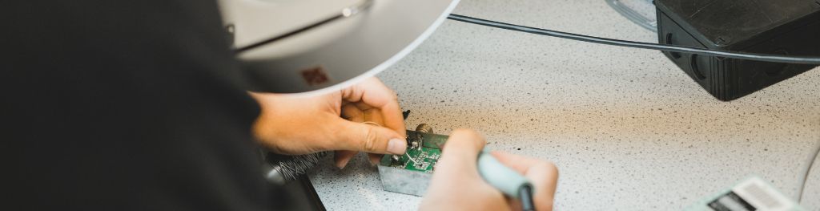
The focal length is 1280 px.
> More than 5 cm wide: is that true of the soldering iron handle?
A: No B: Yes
A
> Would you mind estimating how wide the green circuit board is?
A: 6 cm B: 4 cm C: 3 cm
B
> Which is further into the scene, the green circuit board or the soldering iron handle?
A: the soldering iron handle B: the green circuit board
B
